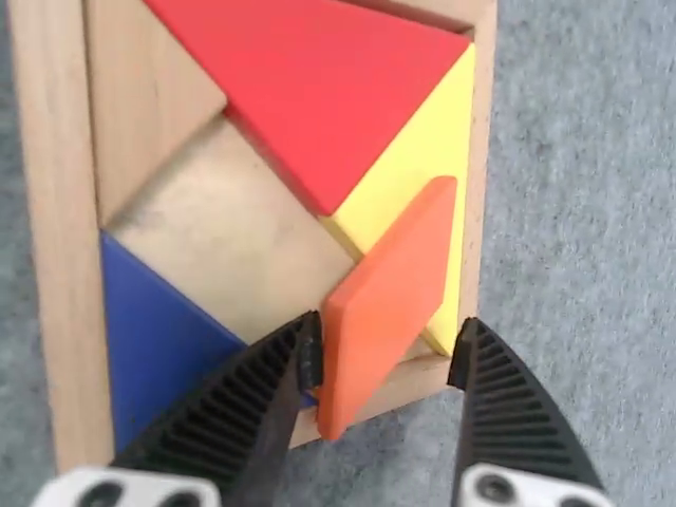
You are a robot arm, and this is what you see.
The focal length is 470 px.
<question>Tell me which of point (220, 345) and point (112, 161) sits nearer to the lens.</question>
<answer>point (112, 161)</answer>
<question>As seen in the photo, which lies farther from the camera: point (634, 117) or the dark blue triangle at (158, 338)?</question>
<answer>point (634, 117)</answer>
